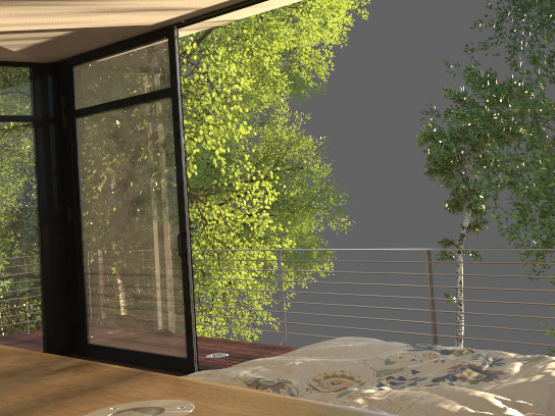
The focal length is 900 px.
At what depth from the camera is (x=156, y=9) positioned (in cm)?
552

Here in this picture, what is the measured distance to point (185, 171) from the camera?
21.5 feet

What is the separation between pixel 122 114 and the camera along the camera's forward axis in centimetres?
716

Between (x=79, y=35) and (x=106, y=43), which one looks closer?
(x=79, y=35)

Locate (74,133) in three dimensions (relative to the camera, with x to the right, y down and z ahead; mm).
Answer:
(-1682, -639, 7783)

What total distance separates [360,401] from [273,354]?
452cm

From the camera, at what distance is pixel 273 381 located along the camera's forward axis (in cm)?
310

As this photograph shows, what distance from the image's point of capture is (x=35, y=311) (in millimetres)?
7867

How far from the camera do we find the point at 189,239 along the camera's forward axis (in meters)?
6.56

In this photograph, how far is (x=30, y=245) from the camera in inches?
309

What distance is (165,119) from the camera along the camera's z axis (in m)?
6.68

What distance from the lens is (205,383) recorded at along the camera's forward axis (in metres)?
1.31

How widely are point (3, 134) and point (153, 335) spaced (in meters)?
2.18

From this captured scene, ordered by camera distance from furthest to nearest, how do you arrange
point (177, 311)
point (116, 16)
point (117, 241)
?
1. point (117, 241)
2. point (177, 311)
3. point (116, 16)

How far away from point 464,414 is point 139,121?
16.2 ft

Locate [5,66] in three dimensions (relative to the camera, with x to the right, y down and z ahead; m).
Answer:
(-2.24, -1.19, 7.74)

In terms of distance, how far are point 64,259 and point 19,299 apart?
487mm

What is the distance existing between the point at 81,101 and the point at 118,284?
157cm

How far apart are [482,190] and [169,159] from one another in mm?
18571

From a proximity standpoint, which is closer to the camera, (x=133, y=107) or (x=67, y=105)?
(x=133, y=107)

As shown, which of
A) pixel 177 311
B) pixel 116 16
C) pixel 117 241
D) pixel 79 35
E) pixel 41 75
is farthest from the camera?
pixel 41 75

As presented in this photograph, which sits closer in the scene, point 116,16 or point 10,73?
point 116,16

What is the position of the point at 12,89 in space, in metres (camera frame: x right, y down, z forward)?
(-2.19, -1.00, 7.78)
